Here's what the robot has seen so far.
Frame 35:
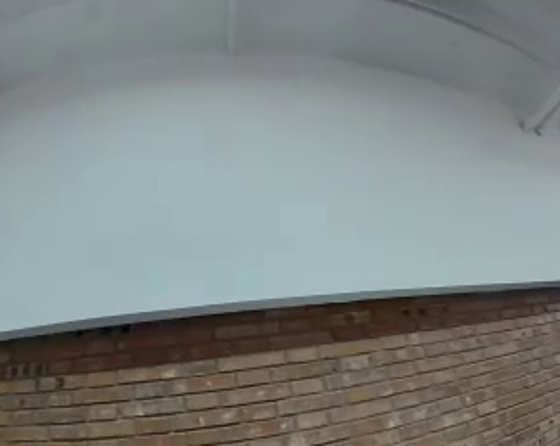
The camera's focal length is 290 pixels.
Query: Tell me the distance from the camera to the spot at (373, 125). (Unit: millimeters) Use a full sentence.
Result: The range from the camera to the spot at (373, 125) is 1501 mm.
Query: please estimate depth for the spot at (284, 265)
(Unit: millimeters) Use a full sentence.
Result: The camera's distance to the spot at (284, 265) comes out to 983 mm.
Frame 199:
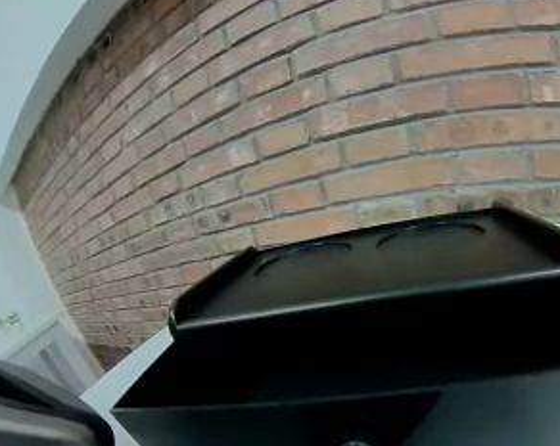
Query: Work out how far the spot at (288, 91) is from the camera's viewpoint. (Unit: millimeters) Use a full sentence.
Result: The camera sees the spot at (288, 91) at a depth of 541 mm.
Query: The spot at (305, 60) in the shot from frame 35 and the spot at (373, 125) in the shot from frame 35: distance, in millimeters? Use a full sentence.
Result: Measured point to point, the spot at (305, 60) in the shot from frame 35 and the spot at (373, 125) in the shot from frame 35 are 698 mm apart.
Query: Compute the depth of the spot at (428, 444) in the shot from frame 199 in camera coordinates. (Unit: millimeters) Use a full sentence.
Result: The distance from the camera to the spot at (428, 444) in the shot from frame 199 is 82 mm.
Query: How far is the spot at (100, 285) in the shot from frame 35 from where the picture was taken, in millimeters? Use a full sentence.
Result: Along the camera's viewing axis, the spot at (100, 285) in the shot from frame 35 is 929 mm out.
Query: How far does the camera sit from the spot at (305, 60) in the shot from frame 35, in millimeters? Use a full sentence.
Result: The camera's distance to the spot at (305, 60) in the shot from frame 35 comes out to 1849 mm.
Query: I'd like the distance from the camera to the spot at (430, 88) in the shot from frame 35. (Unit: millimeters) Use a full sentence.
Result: Along the camera's viewing axis, the spot at (430, 88) in the shot from frame 35 is 1865 mm out.
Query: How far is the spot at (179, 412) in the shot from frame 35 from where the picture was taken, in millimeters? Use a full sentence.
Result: The spot at (179, 412) in the shot from frame 35 is at a depth of 813 mm.
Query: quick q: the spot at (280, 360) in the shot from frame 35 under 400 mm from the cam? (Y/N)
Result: N
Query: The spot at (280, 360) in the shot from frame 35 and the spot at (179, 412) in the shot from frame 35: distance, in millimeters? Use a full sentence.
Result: distance from the spot at (280, 360) in the shot from frame 35 to the spot at (179, 412) in the shot from frame 35 is roughly 382 mm
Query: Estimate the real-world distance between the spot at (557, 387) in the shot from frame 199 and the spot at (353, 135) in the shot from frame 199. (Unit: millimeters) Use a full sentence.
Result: The straight-line distance between the spot at (557, 387) in the shot from frame 199 and the spot at (353, 135) in the shot from frame 199 is 480 mm.
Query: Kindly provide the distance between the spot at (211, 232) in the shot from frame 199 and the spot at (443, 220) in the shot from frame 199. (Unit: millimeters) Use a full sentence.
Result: A straight line from the spot at (211, 232) in the shot from frame 199 to the spot at (443, 220) in the shot from frame 199 would be 587 mm long.
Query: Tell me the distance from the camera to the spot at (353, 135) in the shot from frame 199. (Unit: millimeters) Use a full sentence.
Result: The spot at (353, 135) in the shot from frame 199 has a depth from the camera of 495 mm.
